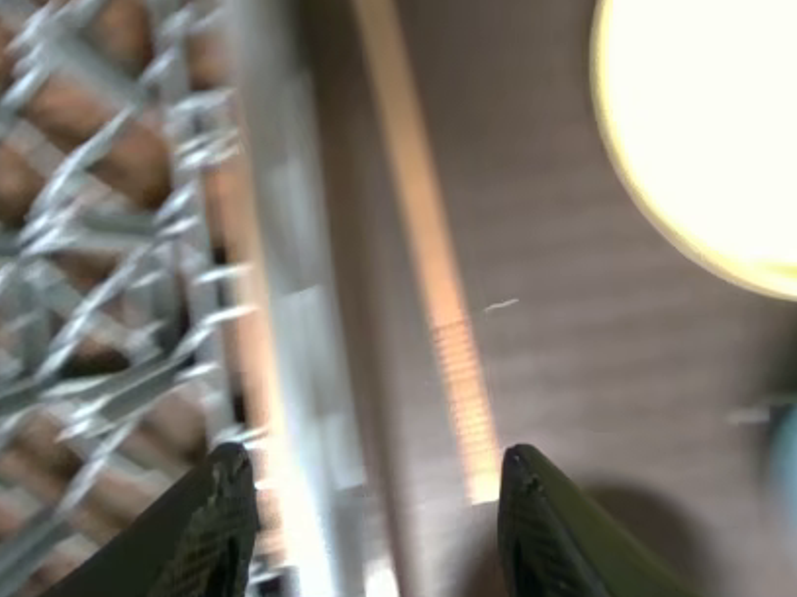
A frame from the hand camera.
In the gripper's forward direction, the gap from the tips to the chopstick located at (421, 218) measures 166mm.
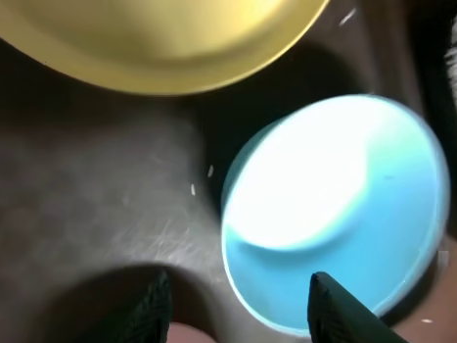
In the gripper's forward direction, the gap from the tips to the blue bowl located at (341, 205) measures 104mm.
